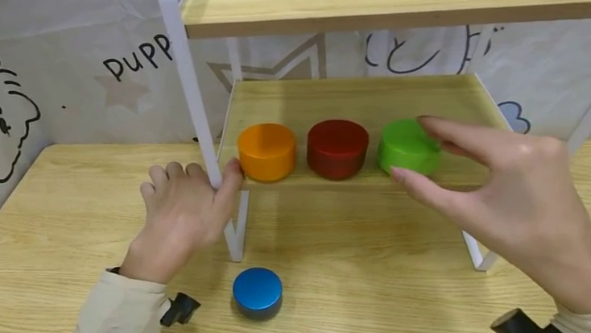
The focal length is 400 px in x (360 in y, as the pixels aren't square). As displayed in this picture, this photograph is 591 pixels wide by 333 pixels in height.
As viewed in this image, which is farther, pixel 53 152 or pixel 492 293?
pixel 53 152

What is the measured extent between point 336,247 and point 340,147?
19.4 cm

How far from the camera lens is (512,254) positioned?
26.1 cm

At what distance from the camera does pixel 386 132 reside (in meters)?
0.366

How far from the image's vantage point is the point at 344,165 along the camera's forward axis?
1.205ft

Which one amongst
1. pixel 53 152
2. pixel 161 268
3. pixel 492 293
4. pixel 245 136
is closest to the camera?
pixel 161 268

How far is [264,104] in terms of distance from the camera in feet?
1.537

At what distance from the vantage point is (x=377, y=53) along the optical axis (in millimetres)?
569

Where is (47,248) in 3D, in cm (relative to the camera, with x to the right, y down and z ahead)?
(-33.8, 12.5, 49.5)

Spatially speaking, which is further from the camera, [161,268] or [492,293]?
[492,293]

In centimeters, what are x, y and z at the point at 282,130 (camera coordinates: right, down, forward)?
(-1.3, -3.8, 37.9)

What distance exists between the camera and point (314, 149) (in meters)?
0.369

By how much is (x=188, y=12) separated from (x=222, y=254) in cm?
33.7

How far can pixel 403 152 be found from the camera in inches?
14.26

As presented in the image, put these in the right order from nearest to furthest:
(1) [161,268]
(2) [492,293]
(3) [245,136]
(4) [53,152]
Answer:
1. (1) [161,268]
2. (3) [245,136]
3. (2) [492,293]
4. (4) [53,152]

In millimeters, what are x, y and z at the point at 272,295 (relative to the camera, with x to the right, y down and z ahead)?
(-24, 150, 413)

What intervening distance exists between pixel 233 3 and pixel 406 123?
18.2 cm

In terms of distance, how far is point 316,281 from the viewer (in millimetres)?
471

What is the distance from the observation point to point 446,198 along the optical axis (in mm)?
282

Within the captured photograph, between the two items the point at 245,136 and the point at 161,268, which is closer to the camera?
the point at 161,268

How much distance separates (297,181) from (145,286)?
0.174m

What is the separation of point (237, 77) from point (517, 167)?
0.348m

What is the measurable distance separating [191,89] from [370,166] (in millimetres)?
191
